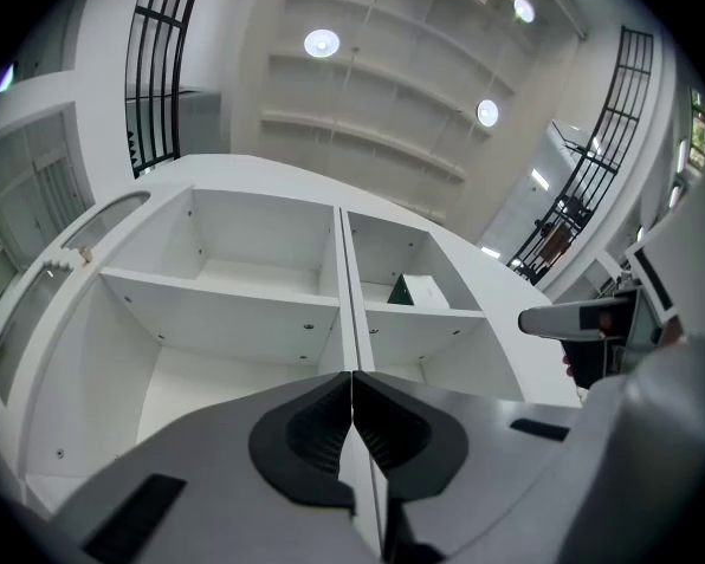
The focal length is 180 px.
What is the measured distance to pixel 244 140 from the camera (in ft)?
8.673

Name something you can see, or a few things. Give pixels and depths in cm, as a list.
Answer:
- tissue pack [422, 291]: 31.3 cm

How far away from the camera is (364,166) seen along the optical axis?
3.862 metres

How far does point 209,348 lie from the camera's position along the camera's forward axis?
0.287 meters

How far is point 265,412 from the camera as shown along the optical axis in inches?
2.29

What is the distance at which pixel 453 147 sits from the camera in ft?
11.409

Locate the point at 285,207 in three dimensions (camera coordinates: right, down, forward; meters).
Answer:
(-0.170, -0.192, 0.424)

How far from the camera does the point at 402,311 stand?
249 mm

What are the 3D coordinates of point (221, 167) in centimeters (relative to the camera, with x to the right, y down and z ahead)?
(-112.6, -100.7, 119.6)

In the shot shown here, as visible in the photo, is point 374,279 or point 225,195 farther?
point 374,279

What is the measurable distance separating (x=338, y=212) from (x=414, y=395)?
0.418m

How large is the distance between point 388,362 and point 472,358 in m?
0.189

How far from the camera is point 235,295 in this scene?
7.51 inches

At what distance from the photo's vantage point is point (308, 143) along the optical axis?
11.055 ft

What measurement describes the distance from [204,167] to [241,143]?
240.4cm

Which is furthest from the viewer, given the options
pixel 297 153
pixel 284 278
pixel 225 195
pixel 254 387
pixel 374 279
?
pixel 297 153

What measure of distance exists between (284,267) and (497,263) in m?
1.756

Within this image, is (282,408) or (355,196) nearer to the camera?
(282,408)
